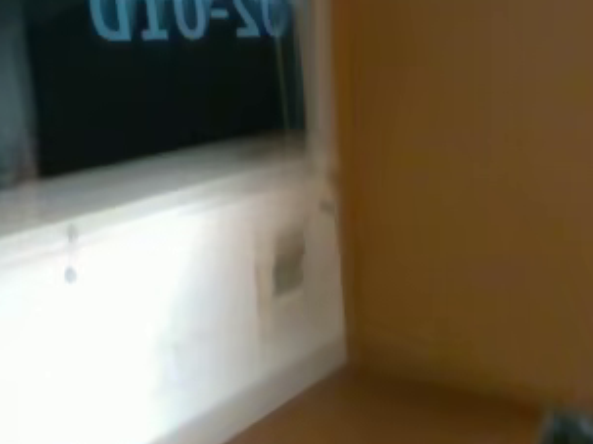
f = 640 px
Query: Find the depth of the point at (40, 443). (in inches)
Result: 28.4 inches
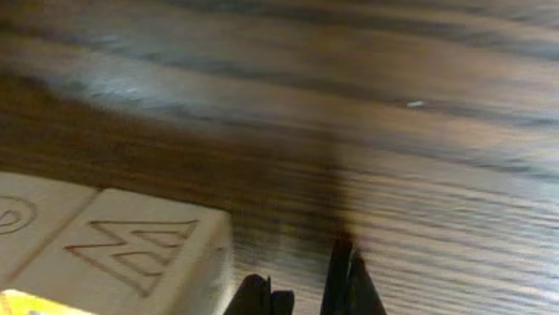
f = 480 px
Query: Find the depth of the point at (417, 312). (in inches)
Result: 3.8 inches
